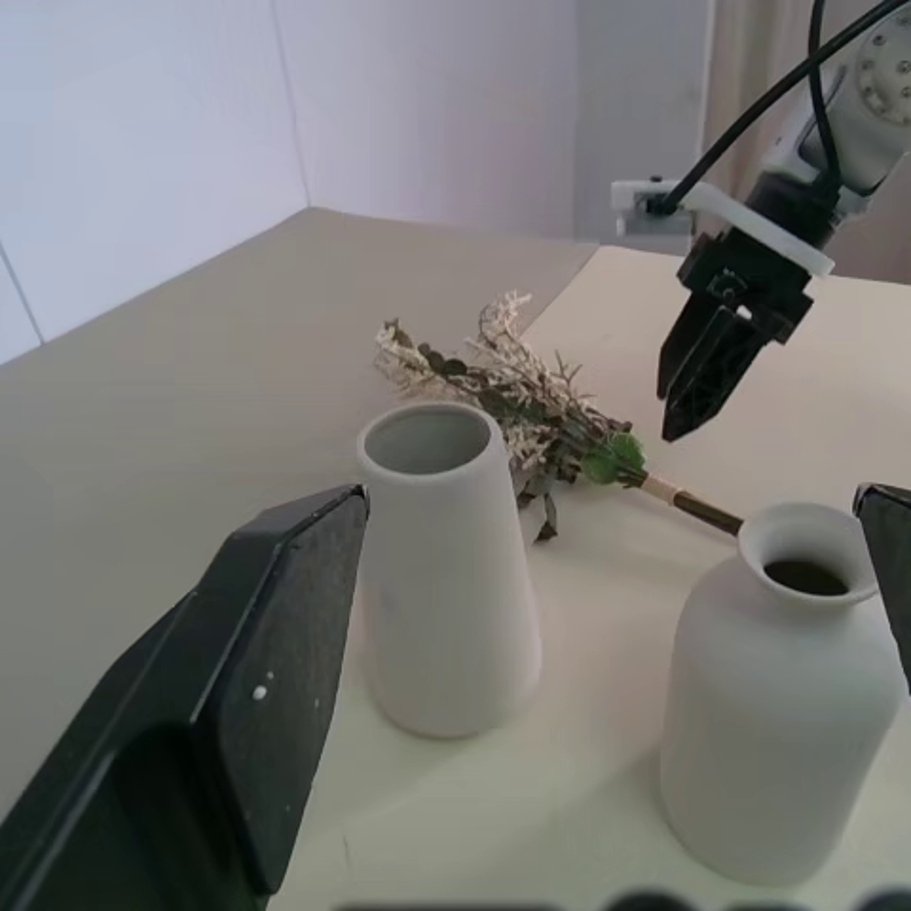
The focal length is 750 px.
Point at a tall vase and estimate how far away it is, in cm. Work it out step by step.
Pixel: (786, 674)
Edges: (674, 650), (884, 734)
Apparent size = √((884 - 674)² + (734 - 650)²) = 226 px
Actual size ≈ 7.3 cm
Depth = focal length · actual size / apparent size = 750 · 7.3 / 226 = 24.2 cm
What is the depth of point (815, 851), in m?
0.271
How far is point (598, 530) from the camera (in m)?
0.437
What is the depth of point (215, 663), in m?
0.061
